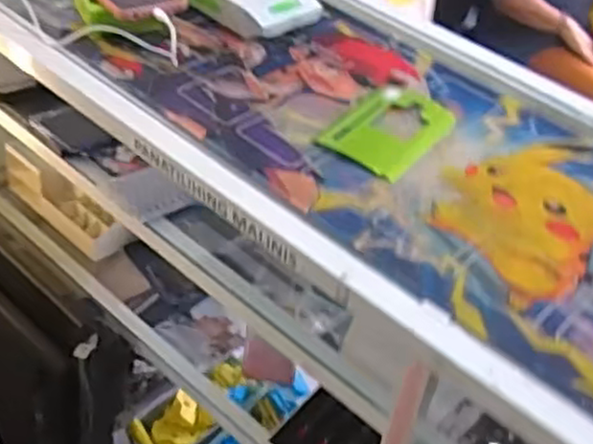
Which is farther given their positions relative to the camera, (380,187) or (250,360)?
(250,360)

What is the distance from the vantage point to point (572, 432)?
1.515 ft

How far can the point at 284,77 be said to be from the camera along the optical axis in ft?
2.463

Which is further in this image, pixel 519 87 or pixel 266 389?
pixel 266 389

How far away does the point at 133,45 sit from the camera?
76.9 cm

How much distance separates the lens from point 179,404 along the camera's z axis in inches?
48.35

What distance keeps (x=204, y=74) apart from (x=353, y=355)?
43.0 centimetres

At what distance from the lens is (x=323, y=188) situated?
24.66 inches

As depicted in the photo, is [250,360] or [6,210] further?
[6,210]

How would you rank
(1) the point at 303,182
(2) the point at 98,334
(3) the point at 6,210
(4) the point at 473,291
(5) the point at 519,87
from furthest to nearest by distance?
(3) the point at 6,210, (2) the point at 98,334, (5) the point at 519,87, (1) the point at 303,182, (4) the point at 473,291

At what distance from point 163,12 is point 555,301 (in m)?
0.473

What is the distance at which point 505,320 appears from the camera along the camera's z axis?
530 mm

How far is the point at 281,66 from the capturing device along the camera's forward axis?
763 millimetres

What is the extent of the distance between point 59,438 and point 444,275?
0.740 metres

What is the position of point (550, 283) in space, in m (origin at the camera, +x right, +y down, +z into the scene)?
(0.202, 0.049, 0.561)

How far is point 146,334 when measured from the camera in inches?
41.68

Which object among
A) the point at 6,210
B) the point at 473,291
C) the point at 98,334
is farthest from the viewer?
the point at 6,210

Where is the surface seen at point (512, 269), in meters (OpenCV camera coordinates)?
(0.175, 0.038, 0.574)

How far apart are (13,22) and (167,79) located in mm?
187

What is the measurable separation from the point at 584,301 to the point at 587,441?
0.127 metres

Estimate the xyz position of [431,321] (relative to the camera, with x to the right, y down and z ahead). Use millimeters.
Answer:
(101, 74, 530)

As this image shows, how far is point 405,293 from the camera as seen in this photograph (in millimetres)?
548

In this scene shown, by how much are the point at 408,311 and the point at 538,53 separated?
1.527 m
